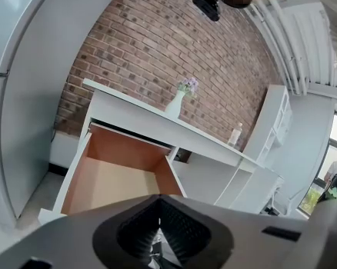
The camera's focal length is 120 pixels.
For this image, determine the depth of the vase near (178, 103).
Looks like 0.777 m.
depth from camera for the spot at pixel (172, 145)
Roughly 0.429 m from the viewpoint.
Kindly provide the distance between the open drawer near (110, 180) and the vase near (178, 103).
My estimate is 0.626 m.
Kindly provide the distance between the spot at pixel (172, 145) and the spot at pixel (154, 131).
Approximately 0.100 m.
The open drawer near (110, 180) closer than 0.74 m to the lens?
yes
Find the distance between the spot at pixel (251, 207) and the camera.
The camera is 1.162 m from the spot at pixel (251, 207).
